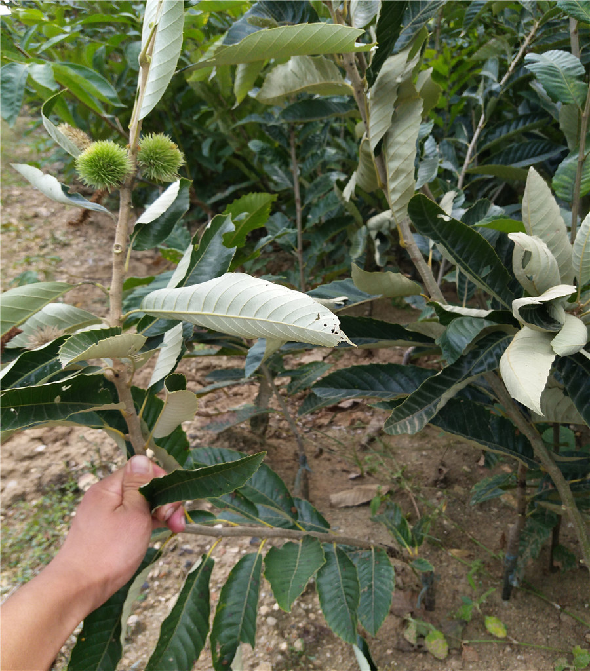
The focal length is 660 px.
Input: Of the dark green leaf at column 446, row 385 and the pale underside of leaf at column 249, row 310, which has the smaller depth?
Output: The pale underside of leaf
Input: How far is the spiny seed husk at column 103, row 164 from where the picture was taken? No need to be exact.
Output: Approx. 56 centimeters
Input: Tell me the distance from the camera to the spot at pixel column 16, row 76. No need to be exact.
Output: Approx. 81 centimeters
Input: Let me know the depth of the spot at pixel column 559, row 238. No need to be exact.
Output: Approx. 56 centimeters
